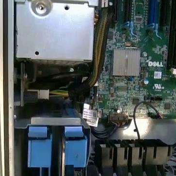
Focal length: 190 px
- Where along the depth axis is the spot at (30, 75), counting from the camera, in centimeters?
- 18.7 centimeters, roughly.
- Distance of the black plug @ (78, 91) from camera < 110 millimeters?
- No
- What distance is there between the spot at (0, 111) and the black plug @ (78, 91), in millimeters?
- About 151 millimeters, straight-line.
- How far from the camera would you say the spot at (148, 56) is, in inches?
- Around 12.8 inches.
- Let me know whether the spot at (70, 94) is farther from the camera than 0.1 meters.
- Yes
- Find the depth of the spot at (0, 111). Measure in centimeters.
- 30.1 centimeters from the camera.
